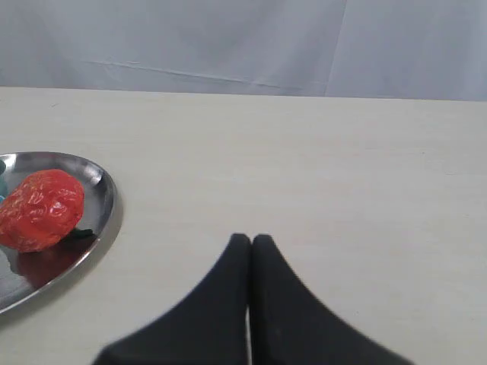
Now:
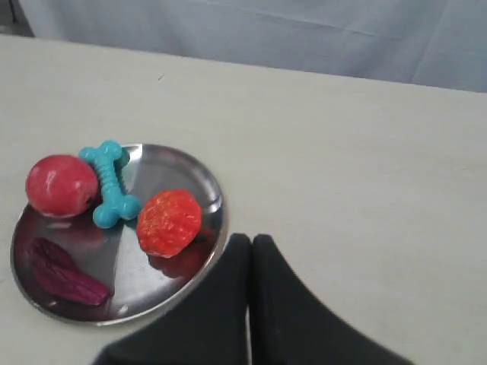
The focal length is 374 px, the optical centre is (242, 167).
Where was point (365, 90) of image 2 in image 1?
[270, 102]
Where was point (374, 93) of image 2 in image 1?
[279, 104]
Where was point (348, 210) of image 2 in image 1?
[263, 190]
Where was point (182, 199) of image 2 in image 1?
[57, 173]
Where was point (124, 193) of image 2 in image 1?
out of view
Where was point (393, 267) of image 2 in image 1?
[317, 232]
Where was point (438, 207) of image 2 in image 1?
[354, 178]
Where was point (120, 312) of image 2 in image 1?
out of view
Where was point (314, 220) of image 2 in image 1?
[227, 202]
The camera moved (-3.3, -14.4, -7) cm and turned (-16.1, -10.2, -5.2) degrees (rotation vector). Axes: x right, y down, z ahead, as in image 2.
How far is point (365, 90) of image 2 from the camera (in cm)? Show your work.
In image 1: (270, 102)
Lens distortion: small
Corrected for the turn = (270, 102) rotated by (16.1, 10.2, 5.2) degrees = (357, -13)
Parallax in y = -13 - 90 = -103 px
Pixels from centre = -13 - 167 = -180 px
Depth = (focal length · move down - pixels from centre · move ahead) / parallax = (374 · (-14.4) - (-180) · (-7)) / (-103) = (-5385.6 - 1260) / (-103) = -6645.6 / (-103) = 64.5 cm
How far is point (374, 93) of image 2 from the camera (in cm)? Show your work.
In image 1: (279, 104)
Lens distortion: small
Corrected for the turn = (279, 104) rotated by (16.1, 10.2, 5.2) degrees = (367, -10)
Parallax in y = -10 - 93 = -103 px
Pixels from centre = -10 - 167 = -177 px
Depth = (focal length · move down - pixels from centre · move ahead) / parallax = (374 · (-14.4) - (-177) · (-7)) / (-103) = (-5385.6 - 1239) / (-103) = -6624.6 / (-103) = 64.3 cm
